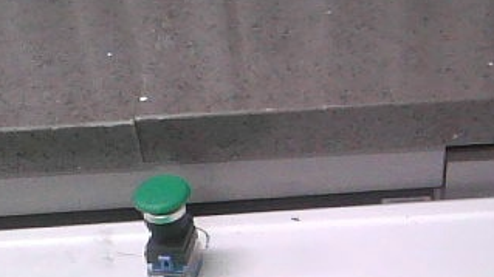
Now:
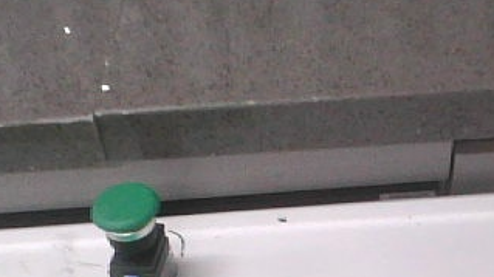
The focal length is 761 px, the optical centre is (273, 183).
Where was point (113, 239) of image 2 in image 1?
[150, 221]
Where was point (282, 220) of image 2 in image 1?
[295, 219]
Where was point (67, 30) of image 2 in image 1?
[109, 53]
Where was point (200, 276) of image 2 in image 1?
[223, 263]
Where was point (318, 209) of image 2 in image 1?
[326, 209]
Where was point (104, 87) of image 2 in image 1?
[142, 98]
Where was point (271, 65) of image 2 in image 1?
[287, 81]
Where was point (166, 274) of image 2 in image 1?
[193, 260]
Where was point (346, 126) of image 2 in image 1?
[351, 132]
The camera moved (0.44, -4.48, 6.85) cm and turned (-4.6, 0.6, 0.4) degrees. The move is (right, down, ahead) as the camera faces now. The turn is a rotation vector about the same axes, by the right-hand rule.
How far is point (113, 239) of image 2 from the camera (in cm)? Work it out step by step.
Match in image 1: (150, 221)
Lens distortion: small
Corrected for the turn = (150, 221) rotated by (4.6, -0.6, -0.4) degrees = (142, 161)
Disparity in y = 161 − 239 = -78 px
Pixels from centre = 161 − 183 = -22 px
Depth = (focal length × move down − pixels from centre × move ahead) ÷ disparity = (761 × (-4.48) − (-22) × 6.85) ÷ (-78) = (-3409.28 − (-150.7)) ÷ (-78) = -3258.58 ÷ (-78) = 41.8 cm
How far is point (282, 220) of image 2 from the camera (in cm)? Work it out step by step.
Match in image 1: (295, 219)
Lens distortion: small
Corrected for the turn = (295, 219) rotated by (4.6, -0.6, -0.4) degrees = (287, 158)
Disparity in y = 158 − 220 = -62 px
Pixels from centre = 158 − 183 = -25 px
Depth = (focal length × move down − pixels from centre × move ahead) ÷ disparity = (761 × (-4.48) − (-25) × 6.85) ÷ (-62) = (-3409.28 − (-171.25)) ÷ (-62) = -3238.03 ÷ (-62) = 52.2 cm
